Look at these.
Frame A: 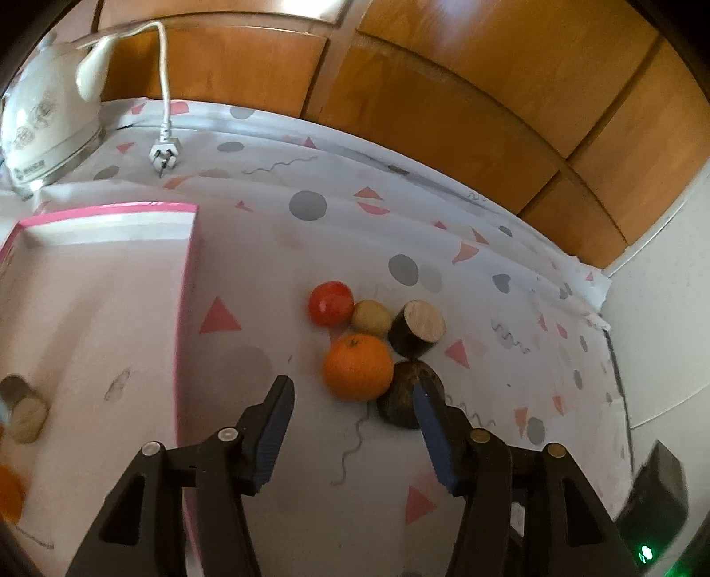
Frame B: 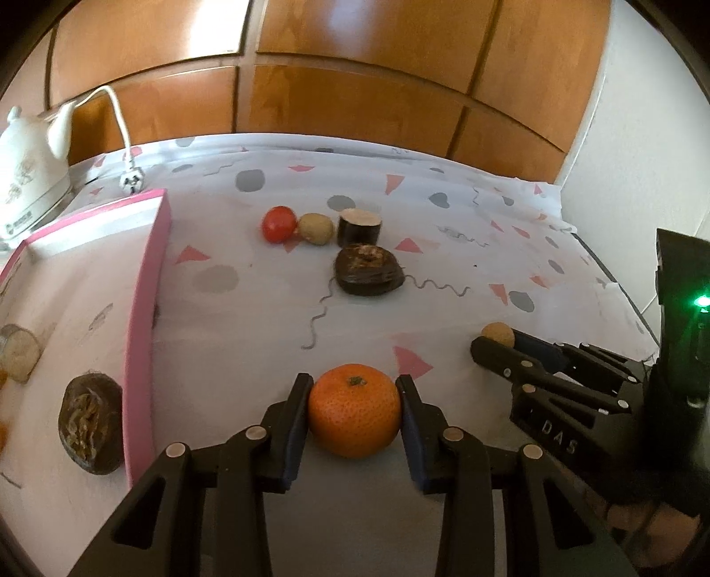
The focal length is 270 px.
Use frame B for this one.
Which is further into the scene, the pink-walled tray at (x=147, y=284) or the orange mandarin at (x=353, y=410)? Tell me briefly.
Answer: I'd go with the pink-walled tray.
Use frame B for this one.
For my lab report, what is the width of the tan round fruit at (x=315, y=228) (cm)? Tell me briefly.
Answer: About 2.9 centimetres across.
